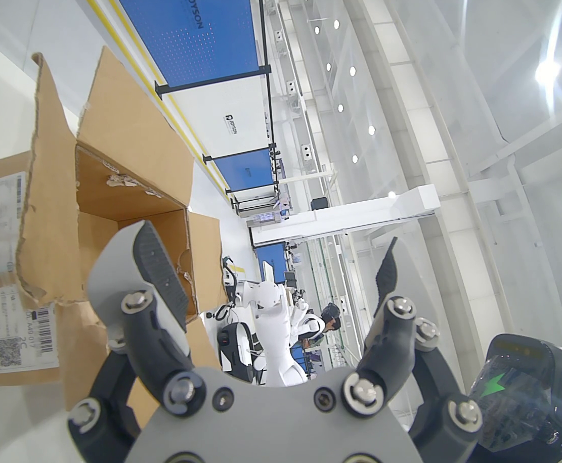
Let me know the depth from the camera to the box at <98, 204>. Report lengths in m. It's roughly 0.41 m from the lens.
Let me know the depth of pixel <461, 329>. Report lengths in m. It's roughly 4.87 m from the lens.
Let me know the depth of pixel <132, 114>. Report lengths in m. It's roughly 0.31 m from the lens.
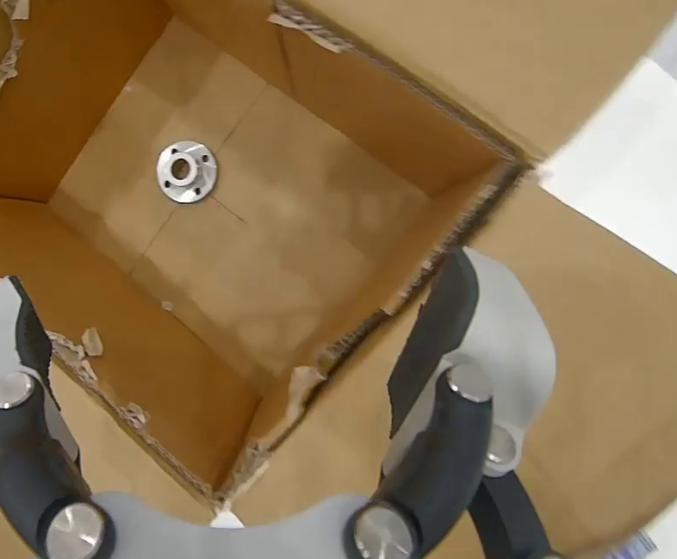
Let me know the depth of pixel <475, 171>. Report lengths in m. It's roughly 0.24 m from the lens.
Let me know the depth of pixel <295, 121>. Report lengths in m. It's roughly 0.36 m from the lens.
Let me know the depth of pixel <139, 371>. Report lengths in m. It's roughly 0.27 m from the lens.
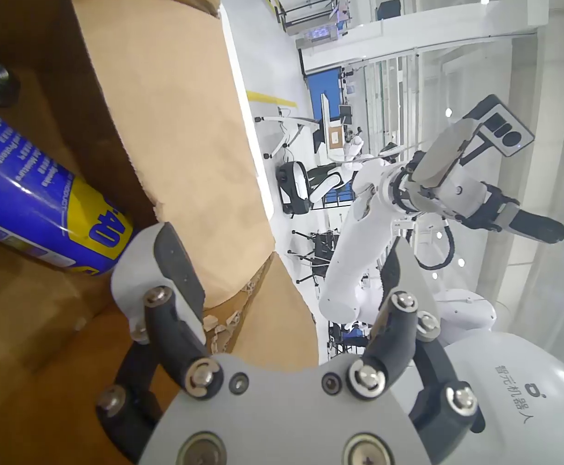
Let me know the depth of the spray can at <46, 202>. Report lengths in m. It's roughly 0.14 m from the lens.
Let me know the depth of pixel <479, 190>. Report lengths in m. It's roughly 0.21 m from the lens.
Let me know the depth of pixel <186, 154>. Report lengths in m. It's roughly 0.15 m from the lens.
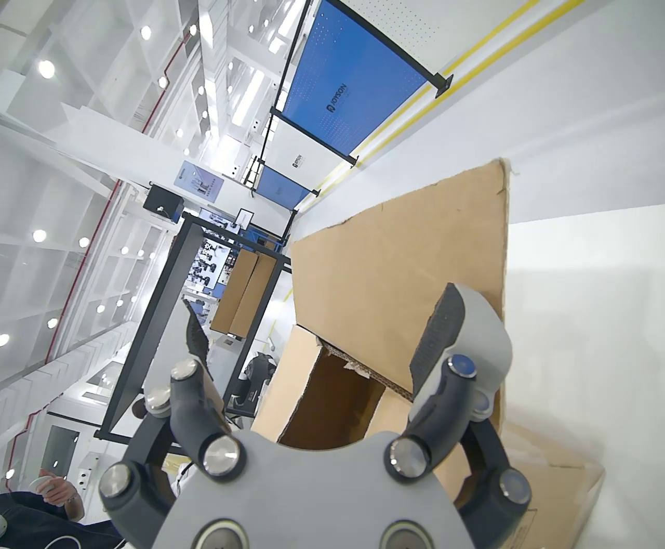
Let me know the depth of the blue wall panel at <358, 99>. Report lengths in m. It's roughly 1.86 m from the lens.
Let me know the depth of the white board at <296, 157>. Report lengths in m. It's roughly 2.67 m from the lens.
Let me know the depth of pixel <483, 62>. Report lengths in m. It's roughly 1.39 m from the lens.
